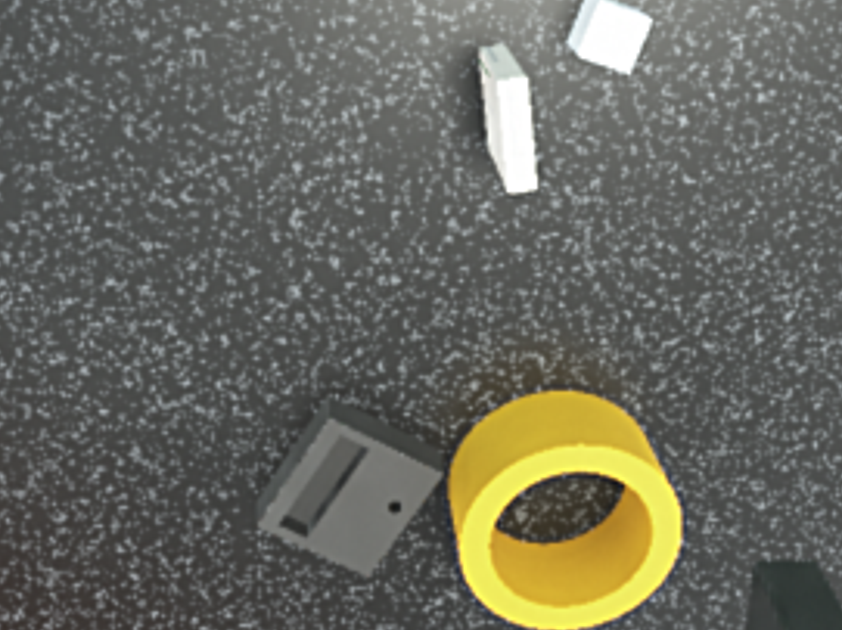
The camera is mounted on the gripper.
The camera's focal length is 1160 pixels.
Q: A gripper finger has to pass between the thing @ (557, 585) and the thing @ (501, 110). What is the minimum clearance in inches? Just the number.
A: 4.9
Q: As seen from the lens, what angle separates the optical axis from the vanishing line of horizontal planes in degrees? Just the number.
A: 63
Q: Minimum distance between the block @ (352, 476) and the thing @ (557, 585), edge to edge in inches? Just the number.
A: 0.3
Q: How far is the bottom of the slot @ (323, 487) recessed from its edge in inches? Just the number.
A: 0.4
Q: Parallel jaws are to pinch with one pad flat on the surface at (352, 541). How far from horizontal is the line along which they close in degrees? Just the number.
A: 90
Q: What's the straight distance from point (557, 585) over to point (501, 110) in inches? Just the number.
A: 9.7
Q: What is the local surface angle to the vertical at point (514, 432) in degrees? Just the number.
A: 0
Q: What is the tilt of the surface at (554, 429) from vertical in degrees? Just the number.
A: 0
